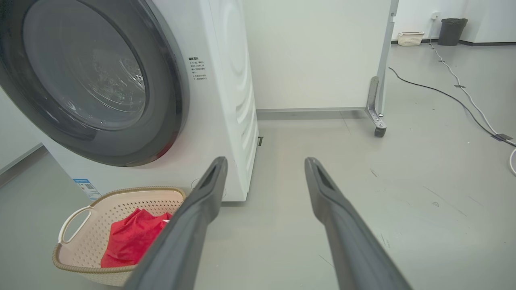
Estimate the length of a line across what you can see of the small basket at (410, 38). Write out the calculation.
Physical size ≈ 29.6 cm
Edges: (397, 39), (422, 38)
Apparent size = √((422 - 397)² + (39 - 38)²) = 25 px
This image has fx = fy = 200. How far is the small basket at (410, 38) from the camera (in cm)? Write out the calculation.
Depth = focal length · physical size / apparent size = 200 · 29.6 / 25 = 236.8 cm
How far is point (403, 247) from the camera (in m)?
0.486
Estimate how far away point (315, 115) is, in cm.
111.2
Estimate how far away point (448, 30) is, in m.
2.110
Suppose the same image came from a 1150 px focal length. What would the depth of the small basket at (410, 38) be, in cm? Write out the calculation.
Depth = focal length · physical size / apparent size = 1150 · 29.6 / 25 = 1361.6 cm
